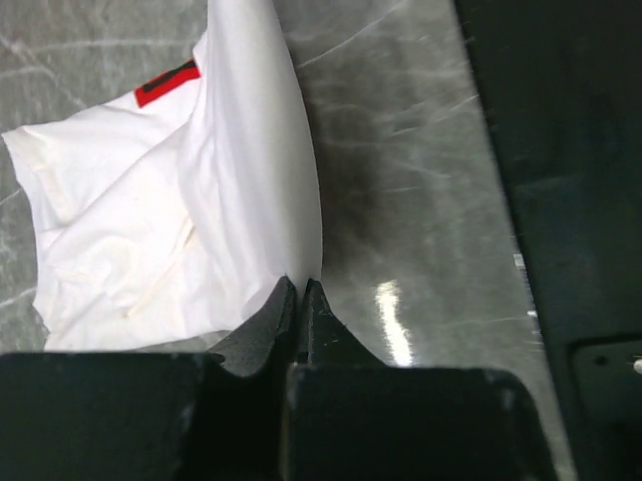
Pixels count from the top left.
- Find the distance between the surface at (x=626, y=97) and the surface at (x=97, y=120).
- 422 mm
- Farther one, the surface at (x=97, y=120) or the surface at (x=626, y=97)?
- the surface at (x=97, y=120)
- Which of the surface at (x=498, y=141) and the surface at (x=24, y=152) is at the front, depth-wise?
- the surface at (x=498, y=141)
- Report the depth value at the surface at (x=486, y=320).
- 267 mm
- distance from camera to the surface at (x=600, y=198)?
- 242 mm
- Compute the depth of the surface at (x=595, y=274) in camera coordinates.
- 244 mm
